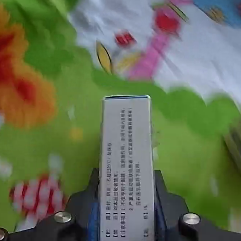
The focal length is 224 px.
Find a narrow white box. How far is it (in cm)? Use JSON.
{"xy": [127, 167], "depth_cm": 9.9}
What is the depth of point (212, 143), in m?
0.154
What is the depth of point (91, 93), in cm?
15.8
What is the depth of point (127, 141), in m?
0.107
